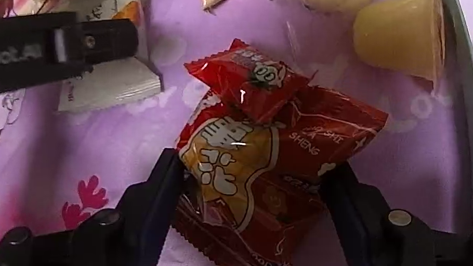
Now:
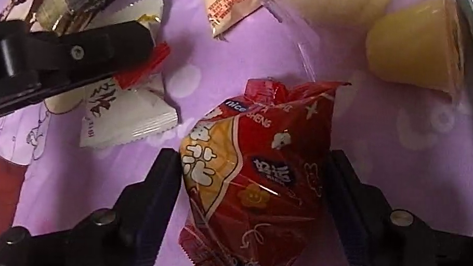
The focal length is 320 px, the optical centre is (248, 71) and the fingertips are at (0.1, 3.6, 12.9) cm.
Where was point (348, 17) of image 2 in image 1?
[339, 1]
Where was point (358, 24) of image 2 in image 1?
[348, 8]
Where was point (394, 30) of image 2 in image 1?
[381, 18]
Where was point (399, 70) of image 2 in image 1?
[383, 55]
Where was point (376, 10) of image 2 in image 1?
out of view
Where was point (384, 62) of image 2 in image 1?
[369, 47]
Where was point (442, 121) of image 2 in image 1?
[421, 108]
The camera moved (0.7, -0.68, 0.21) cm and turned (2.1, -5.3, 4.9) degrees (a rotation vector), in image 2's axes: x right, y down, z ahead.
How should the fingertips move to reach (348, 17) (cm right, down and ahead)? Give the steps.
Match in image 1: (339, 1)
Lens distortion: small
Without the rotation = (339, 1) rotated by (-2.1, 5.3, -4.9) degrees = (365, 2)
Disparity in x = 365 − 348 = 17 px
Pixels from centre = 365 − 248 = 117 px
Depth = (focal length × move right − pixels from centre × move ahead) ÷ disparity = (320 × 0.7 − 117 × 0.21) ÷ 17 = (224 − 24.57) ÷ 17 = 199.43 ÷ 17 = 11.7 cm
Right of the camera ≈ 3.8 cm
Down from the camera ≈ -2.1 cm
From the fingertips = (right, down, depth) − fingertips = (3.8, -2.1, 11.7) − (0.1, 3.6, 12.9) = (3.7, -5.7, -1.2) cm
Between the fingers? no
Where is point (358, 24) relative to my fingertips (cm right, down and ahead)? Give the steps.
Match in image 1: (348, 8)
Lens distortion: small
Without the rotation = (348, 8) rotated by (-2.1, 5.3, -4.9) degrees = (375, 8)
Disparity in x = 375 − 358 = 17 px
Pixels from centre = 375 − 248 = 127 px
Depth = (focal length × move right − pixels from centre × move ahead) ÷ disparity = (320 × 0.7 − 127 × 0.21) ÷ 17 = (224 − 26.67) ÷ 17 = 197.33 ÷ 17 = 11.6 cm
Right of the camera ≈ 4.2 cm
Down from the camera ≈ -1.8 cm
From the fingertips = (right, down, depth) − fingertips = (4.2, -1.8, 11.6) − (0.1, 3.6, 12.9) = (4.1, -5.4, -1.3) cm
Between the fingers? no
